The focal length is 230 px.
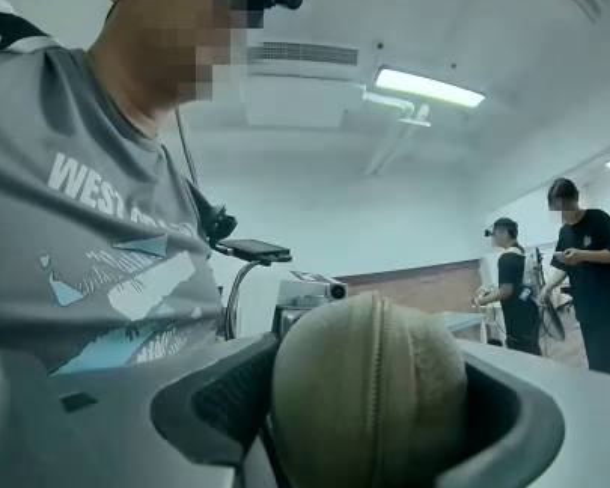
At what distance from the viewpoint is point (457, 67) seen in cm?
179.1

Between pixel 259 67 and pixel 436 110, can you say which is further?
pixel 436 110

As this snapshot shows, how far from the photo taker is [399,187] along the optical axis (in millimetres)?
3186

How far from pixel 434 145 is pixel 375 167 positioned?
1127 millimetres

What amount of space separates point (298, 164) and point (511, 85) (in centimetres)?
319.2

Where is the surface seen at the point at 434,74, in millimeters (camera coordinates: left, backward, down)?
(-1423, -1951, -1977)

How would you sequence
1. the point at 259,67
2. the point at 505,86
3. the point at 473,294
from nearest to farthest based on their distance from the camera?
the point at 259,67 < the point at 505,86 < the point at 473,294

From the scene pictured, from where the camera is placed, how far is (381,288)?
296.7 cm

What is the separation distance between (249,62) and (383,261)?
8.877 ft

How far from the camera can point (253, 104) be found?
5.920 feet

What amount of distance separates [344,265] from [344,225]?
556 mm

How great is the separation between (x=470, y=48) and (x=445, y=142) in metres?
1.534

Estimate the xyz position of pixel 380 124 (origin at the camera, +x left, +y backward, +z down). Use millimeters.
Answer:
(-976, -2720, -1631)

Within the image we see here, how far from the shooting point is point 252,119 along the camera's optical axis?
1.978 m

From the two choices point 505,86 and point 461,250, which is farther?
point 461,250

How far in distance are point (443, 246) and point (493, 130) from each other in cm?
205.0

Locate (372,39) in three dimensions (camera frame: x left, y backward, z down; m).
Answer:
(-0.577, -1.672, -1.999)

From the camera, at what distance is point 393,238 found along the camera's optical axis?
10.025 ft

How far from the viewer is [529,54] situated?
4.409 ft

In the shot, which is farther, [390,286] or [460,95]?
[390,286]

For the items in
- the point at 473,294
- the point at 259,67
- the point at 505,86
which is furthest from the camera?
the point at 473,294

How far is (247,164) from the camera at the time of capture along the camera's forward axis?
310.9 centimetres

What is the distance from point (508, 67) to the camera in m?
1.597
